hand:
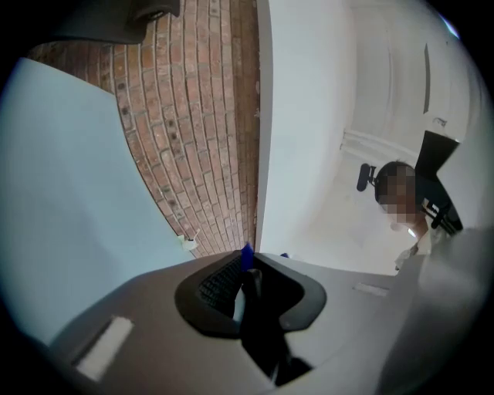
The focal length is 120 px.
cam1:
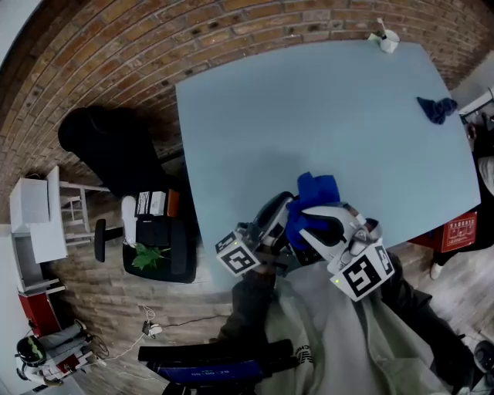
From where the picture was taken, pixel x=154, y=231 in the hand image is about 396 millimetres away.
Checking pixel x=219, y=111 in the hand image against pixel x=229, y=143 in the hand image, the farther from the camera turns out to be pixel x=229, y=143 in the hand image.
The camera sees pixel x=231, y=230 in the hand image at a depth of 1025 millimetres.
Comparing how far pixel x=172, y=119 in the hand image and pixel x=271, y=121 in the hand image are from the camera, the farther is pixel x=271, y=121 in the hand image.
